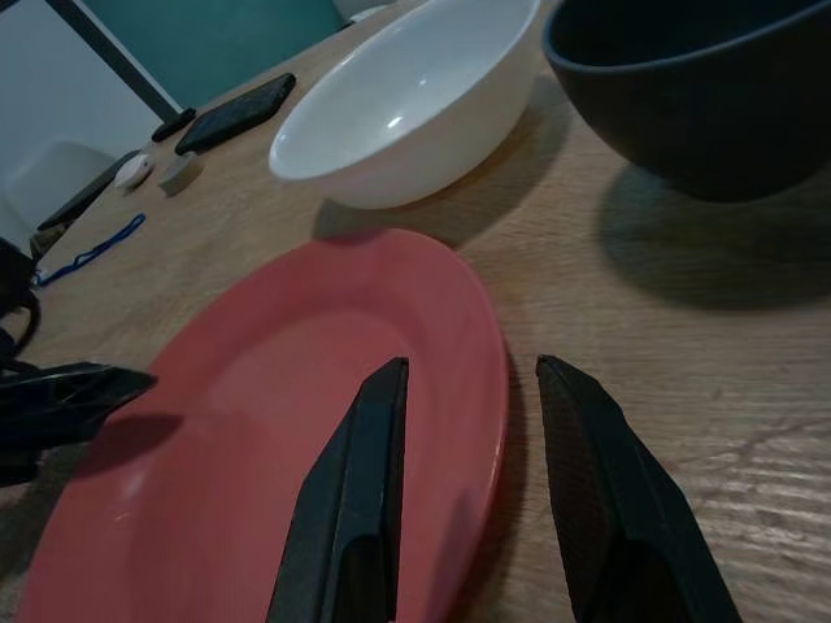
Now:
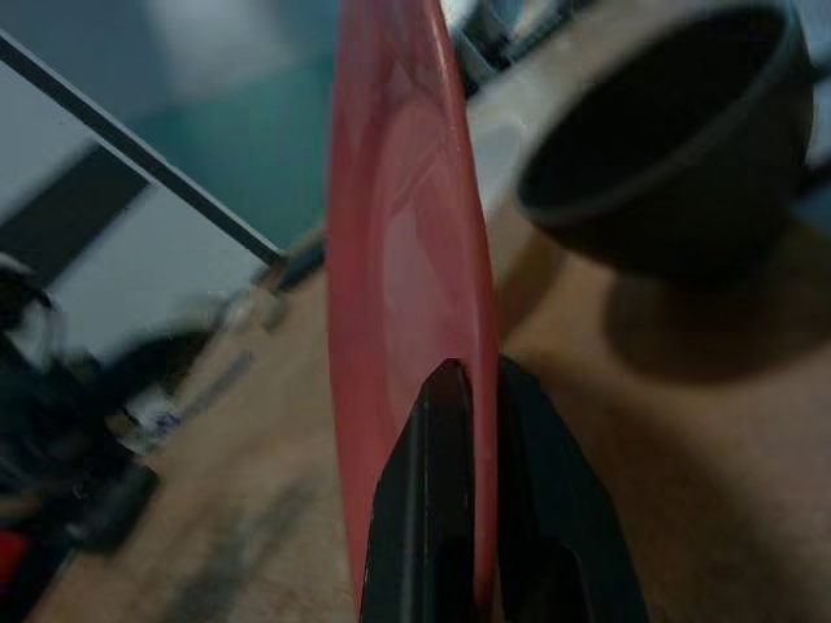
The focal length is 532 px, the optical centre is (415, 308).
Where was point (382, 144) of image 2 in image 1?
out of view
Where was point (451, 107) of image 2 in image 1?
moved
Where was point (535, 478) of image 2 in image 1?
on the gripper
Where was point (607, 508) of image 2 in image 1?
on the gripper
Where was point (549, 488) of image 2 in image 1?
on the gripper
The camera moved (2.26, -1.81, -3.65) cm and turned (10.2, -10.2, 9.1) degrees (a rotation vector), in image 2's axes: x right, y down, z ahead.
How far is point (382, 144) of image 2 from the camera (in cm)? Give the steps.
Same point in image 1: out of view, so can't triangulate
Depth ≈ 17.7 cm
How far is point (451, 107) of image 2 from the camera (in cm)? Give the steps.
Same point in image 1: it moved, so can't triangulate
Depth ≈ 7.7 cm
